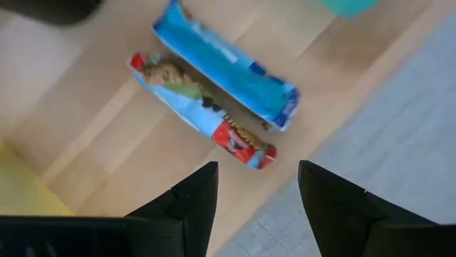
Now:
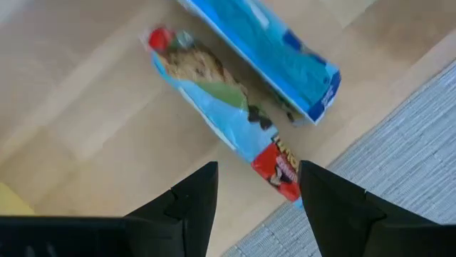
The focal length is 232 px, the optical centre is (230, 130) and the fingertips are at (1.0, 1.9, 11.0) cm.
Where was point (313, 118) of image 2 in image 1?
[280, 124]
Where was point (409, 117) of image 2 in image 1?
[365, 119]
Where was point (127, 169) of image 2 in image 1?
[144, 177]
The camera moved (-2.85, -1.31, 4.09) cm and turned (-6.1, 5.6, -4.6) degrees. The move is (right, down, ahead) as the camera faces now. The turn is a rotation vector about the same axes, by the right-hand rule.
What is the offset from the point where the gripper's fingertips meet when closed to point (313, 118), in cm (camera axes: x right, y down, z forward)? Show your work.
In image 1: (280, 124)
Lens distortion: small
Without the rotation = (280, 124) rotated by (6.1, -5.6, 4.6) degrees = (258, 103)
Shift in x = 258 - 313 = -55 px
Pixels from centre = 258 - 230 = 28 px
Depth = (focal length * move right - pixels from centre * move ahead) / shift = (232 * (-2.85) - 28 * 4.09) / (-55) = (-661.2 - 114.52) / (-55) = -775.72 / (-55) = 14.1 cm
Right of the camera = (x - centre x) * depth / focal length = (313 - 230) * 14.1 / 232 = 5.0 cm
Down from the camera = (y - centre y) * depth / focal length = (118 - 130) * 14.1 / 232 = -0.7 cm
Offset = (right, down, depth) - fingertips = (5.0, -0.7, 14.1) - (1.0, 1.9, 11.0) = (4.0, -2.6, 3.1) cm
Would closing now pinch that exact spot? no
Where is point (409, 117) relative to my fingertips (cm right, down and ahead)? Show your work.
In image 1: (365, 119)
Lens distortion: small
Without the rotation = (365, 119) rotated by (6.1, -5.6, 4.6) degrees = (339, 105)
Shift in x = 339 - 409 = -70 px
Pixels from centre = 339 - 230 = 109 px
Depth = (focal length * move right - pixels from centre * move ahead) / shift = (232 * (-2.85) - 109 * 4.09) / (-70) = (-661.2 - 445.81) / (-70) = -1107.01 / (-70) = 15.8 cm
Right of the camera: about 12.4 cm
Down from the camera: about -0.9 cm
Offset = (right, down, depth) - fingertips = (12.4, -0.9, 15.8) - (1.0, 1.9, 11.0) = (11.4, -2.8, 4.8) cm
Would closing now pinch that exact spot? no
